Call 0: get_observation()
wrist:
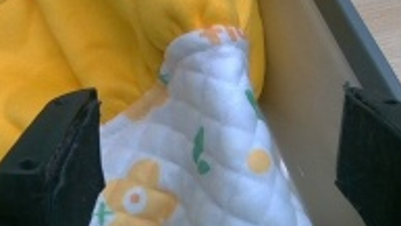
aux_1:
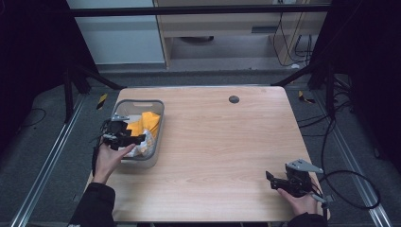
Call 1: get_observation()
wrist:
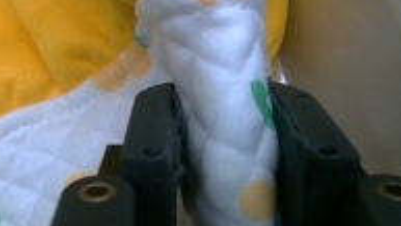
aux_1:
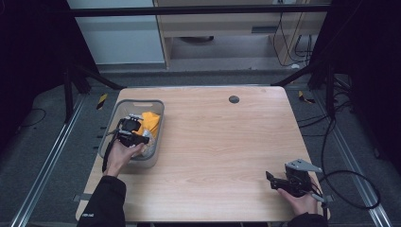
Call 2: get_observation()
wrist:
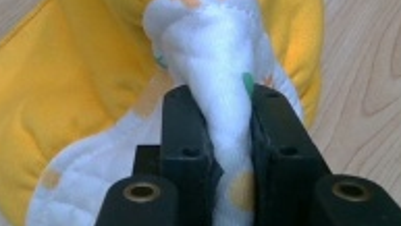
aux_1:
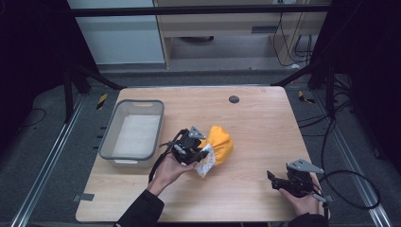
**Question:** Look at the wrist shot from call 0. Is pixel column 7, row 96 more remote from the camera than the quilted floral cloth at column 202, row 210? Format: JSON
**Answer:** {"value": true}

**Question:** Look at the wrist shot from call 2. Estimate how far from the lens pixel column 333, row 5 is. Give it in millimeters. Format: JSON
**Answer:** {"value_mm": 250}

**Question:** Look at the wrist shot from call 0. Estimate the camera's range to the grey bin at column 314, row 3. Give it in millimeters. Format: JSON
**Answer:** {"value_mm": 158}

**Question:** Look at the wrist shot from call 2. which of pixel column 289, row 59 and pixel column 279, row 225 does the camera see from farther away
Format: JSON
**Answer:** {"value": "pixel column 289, row 59"}

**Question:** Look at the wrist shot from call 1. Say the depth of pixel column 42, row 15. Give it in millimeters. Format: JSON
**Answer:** {"value_mm": 122}

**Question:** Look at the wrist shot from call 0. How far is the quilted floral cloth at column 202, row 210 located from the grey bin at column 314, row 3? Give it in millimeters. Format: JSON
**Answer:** {"value_mm": 81}

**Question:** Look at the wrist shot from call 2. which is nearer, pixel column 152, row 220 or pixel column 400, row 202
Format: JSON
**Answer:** {"value": "pixel column 152, row 220"}

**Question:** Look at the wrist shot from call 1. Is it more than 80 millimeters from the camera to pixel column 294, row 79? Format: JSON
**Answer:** {"value": true}

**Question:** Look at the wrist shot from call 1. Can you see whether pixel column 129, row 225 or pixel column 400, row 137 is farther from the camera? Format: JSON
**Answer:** {"value": "pixel column 400, row 137"}

